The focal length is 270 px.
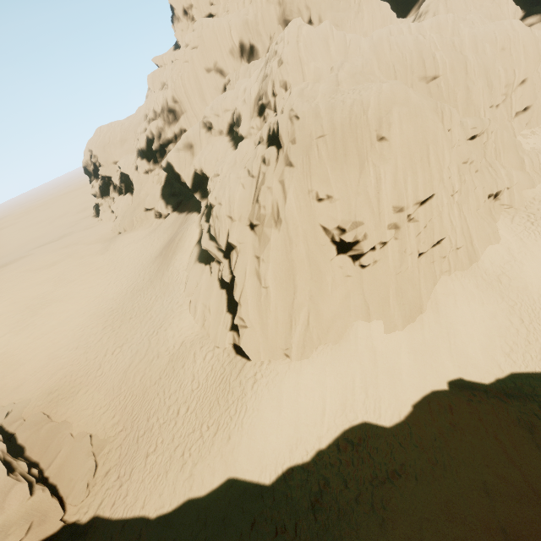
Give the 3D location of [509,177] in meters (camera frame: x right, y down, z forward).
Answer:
(18.14, -7.10, 20.55)

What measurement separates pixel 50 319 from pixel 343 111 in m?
26.2

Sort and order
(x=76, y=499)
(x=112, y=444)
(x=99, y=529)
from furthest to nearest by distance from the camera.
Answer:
(x=112, y=444) > (x=76, y=499) > (x=99, y=529)

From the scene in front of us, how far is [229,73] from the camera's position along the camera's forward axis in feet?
112

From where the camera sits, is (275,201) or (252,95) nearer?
(275,201)

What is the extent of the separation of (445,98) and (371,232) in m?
18.4

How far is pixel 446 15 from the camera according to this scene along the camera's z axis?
82.6ft

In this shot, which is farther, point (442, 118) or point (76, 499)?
point (442, 118)

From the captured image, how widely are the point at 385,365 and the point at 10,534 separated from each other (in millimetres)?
15706

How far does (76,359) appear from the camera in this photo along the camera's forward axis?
1817 centimetres

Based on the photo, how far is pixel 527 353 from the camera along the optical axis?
1223 cm

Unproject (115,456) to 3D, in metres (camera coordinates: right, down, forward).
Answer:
(-7.35, 8.83, 12.81)

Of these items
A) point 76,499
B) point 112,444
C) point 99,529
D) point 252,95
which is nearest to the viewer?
point 99,529

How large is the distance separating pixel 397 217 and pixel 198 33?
120ft

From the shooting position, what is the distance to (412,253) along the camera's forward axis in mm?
13883

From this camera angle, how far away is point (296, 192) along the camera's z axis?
13.5 m

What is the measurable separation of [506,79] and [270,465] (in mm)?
37959

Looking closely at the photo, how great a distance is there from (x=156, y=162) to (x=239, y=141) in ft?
75.2

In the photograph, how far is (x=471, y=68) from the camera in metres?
22.3

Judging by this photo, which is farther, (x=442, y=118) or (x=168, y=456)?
(x=442, y=118)

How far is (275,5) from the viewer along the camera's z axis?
109ft

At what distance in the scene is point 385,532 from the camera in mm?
8016

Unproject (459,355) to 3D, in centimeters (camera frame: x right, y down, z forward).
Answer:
(871, 392, 1248)
